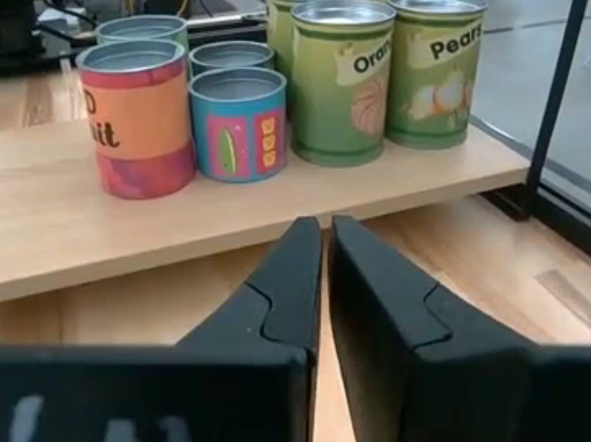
1. Which way is the yellow-green can @ x=439, y=15 from the gripper, left or right?
right
2. How far would the fingers have to move in a straight line to touch the blue can @ x=254, y=97 (centimeters)? Round it.
23 cm
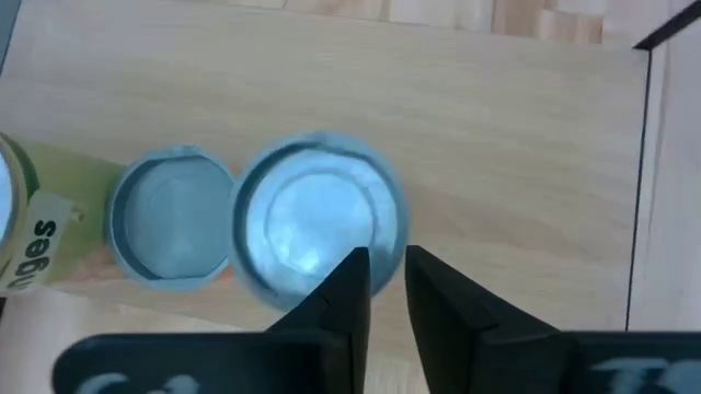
3. Which way is the yellow-green can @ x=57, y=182 from the gripper, left or right?
left
